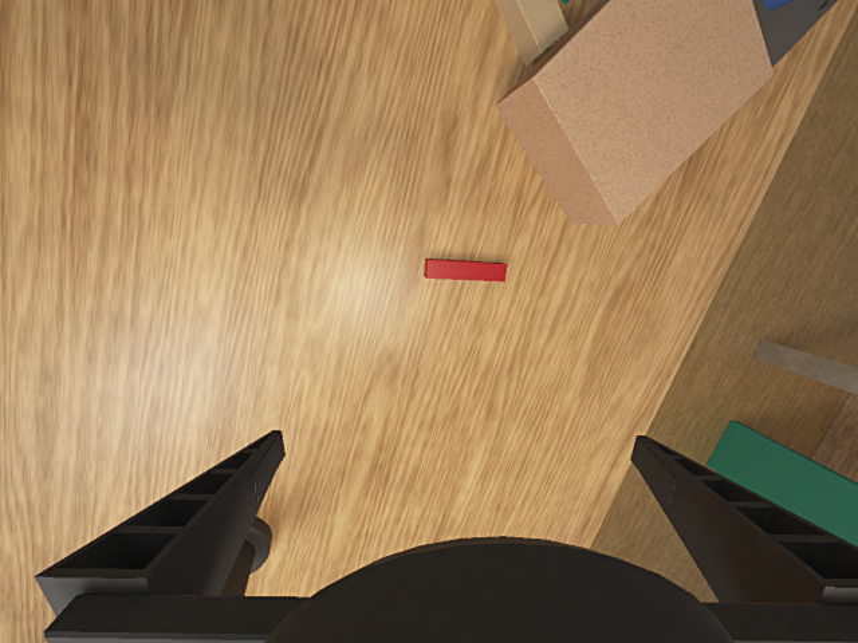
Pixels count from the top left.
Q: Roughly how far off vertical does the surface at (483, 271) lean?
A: 89°.
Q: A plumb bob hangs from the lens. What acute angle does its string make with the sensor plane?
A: 68°.
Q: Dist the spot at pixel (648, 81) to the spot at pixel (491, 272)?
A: 227 millimetres.
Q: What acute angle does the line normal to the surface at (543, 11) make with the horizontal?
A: 90°.
